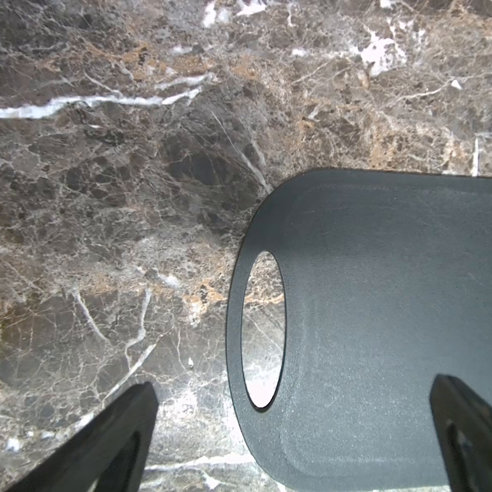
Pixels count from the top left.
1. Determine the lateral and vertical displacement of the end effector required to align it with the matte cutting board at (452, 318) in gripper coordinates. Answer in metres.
Go 0.124 metres to the right and 0.053 metres down.
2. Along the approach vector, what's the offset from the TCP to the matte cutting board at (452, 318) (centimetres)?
Roughly 9.4 centimetres ahead of the tips.
